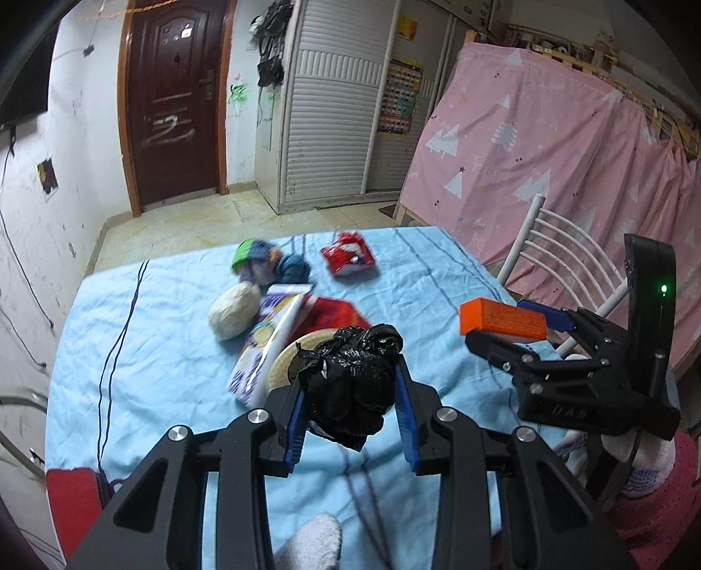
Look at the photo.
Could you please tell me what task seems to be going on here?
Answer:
Picking up or moving tabletop items
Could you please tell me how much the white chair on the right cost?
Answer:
Can't tell from the photo
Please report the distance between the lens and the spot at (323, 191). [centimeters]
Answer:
197.1 cm
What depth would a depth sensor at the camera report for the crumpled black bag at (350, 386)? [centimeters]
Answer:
10.1 cm
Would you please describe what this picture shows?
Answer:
A gripper is at work over a table with a light blue cloth and assorted small items, in a room with a brown door, a white wardrobe and a pink patterned curtain.
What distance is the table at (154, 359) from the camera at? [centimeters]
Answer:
19.0 cm
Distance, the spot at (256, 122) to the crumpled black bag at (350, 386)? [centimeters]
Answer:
238.1 cm
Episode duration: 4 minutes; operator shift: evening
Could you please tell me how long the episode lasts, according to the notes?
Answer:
The episode lasts 4 minutes.
